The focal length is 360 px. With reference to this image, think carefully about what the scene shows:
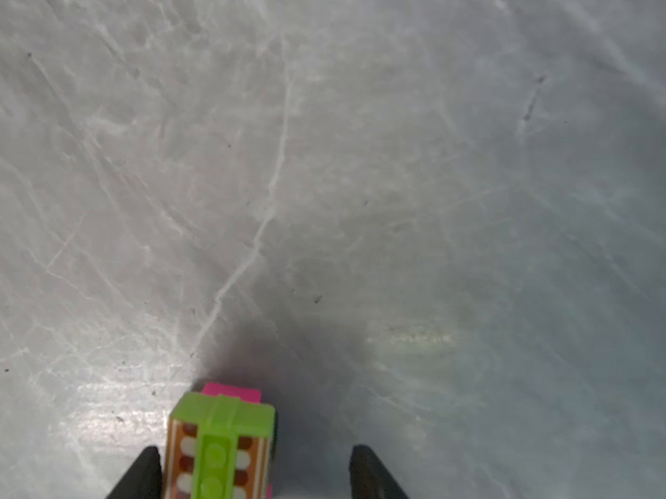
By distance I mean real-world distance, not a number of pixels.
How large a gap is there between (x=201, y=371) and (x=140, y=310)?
0.03 meters

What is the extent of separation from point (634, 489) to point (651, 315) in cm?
5.0

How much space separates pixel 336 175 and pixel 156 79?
6.3 cm

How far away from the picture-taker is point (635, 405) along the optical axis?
0.13m

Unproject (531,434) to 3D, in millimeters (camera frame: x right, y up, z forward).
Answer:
(59, -53, 124)

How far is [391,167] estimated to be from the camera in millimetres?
116

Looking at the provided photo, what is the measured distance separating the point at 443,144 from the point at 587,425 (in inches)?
3.57

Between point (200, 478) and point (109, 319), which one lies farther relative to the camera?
point (109, 319)

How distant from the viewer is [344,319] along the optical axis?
0.12 meters

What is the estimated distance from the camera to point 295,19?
0.364ft

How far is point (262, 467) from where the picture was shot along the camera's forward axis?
0.08 metres

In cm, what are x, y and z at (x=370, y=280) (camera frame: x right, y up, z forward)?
(1.0, -0.9, 11.6)

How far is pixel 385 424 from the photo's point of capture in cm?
11.8

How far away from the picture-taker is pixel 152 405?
0.11 m

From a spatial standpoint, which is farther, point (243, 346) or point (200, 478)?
point (243, 346)

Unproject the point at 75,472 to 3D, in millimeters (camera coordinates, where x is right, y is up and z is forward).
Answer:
(-86, -70, 104)

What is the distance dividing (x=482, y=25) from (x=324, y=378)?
109 millimetres

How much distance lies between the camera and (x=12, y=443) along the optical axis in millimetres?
100

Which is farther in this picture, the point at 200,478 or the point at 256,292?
the point at 256,292

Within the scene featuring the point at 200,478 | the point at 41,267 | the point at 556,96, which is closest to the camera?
the point at 200,478

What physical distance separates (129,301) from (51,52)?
0.08 metres

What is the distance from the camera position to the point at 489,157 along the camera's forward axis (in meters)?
0.12

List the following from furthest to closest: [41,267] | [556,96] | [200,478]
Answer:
[556,96] → [41,267] → [200,478]
